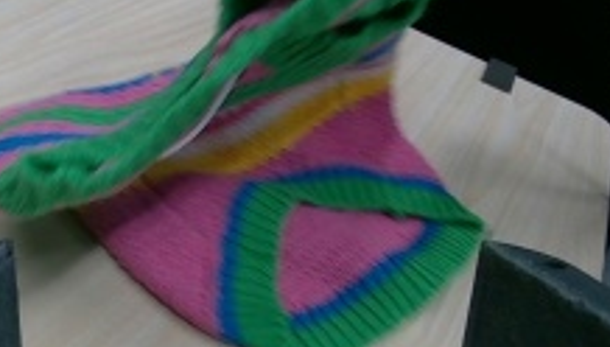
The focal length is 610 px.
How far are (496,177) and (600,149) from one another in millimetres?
110

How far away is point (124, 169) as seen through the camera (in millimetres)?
184

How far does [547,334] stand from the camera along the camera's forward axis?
3.14 inches

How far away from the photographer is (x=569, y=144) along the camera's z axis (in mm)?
413

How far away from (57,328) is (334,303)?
10.0cm

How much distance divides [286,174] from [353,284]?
5.7 cm

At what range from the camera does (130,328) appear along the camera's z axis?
0.186 m

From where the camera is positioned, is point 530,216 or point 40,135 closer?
point 40,135

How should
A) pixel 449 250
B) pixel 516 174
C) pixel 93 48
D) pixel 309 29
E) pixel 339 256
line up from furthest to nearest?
pixel 516 174 > pixel 93 48 > pixel 449 250 > pixel 339 256 > pixel 309 29

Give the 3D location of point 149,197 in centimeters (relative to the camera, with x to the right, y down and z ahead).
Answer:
(-5.9, 0.9, 22.7)

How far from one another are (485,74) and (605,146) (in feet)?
0.292

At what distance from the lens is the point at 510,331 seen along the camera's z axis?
85mm

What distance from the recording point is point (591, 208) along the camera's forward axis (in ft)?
1.169

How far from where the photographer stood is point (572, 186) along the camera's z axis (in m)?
0.369

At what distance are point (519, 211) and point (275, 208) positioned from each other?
5.54 inches

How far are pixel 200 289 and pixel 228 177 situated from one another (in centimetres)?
5.9

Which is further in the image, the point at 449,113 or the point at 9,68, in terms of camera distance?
the point at 449,113

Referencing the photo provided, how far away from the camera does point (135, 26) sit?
1.157 feet

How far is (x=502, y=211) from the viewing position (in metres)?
0.322

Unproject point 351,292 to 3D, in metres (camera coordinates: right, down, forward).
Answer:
(0.017, 0.045, 0.232)

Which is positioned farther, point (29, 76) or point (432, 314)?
point (29, 76)

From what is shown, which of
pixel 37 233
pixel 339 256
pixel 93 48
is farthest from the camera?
pixel 93 48

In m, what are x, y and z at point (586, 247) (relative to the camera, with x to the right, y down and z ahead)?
(0.134, 0.037, 0.322)
